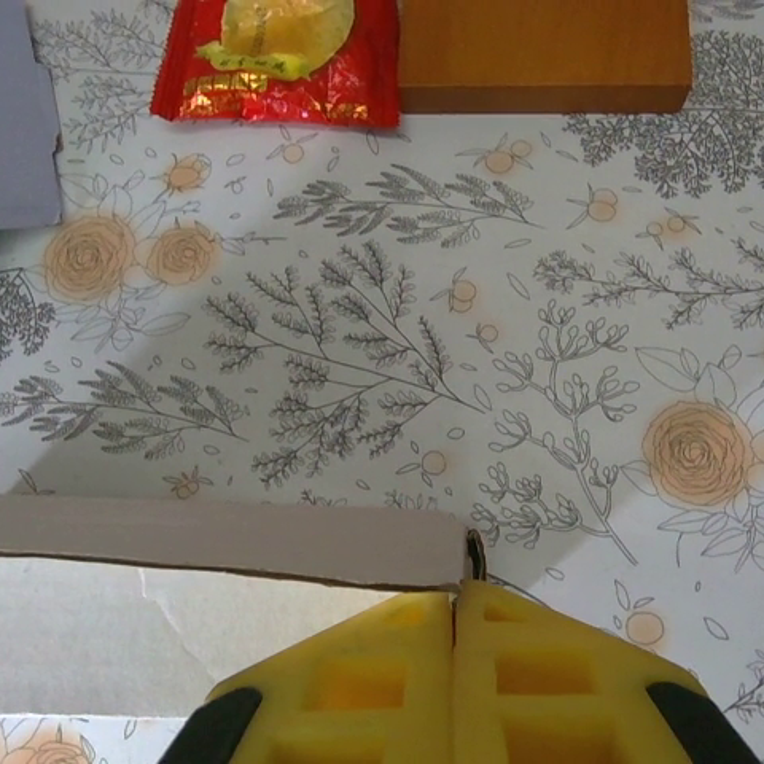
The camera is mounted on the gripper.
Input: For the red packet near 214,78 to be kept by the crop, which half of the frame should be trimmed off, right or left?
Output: right
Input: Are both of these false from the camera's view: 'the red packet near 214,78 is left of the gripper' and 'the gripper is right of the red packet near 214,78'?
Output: no
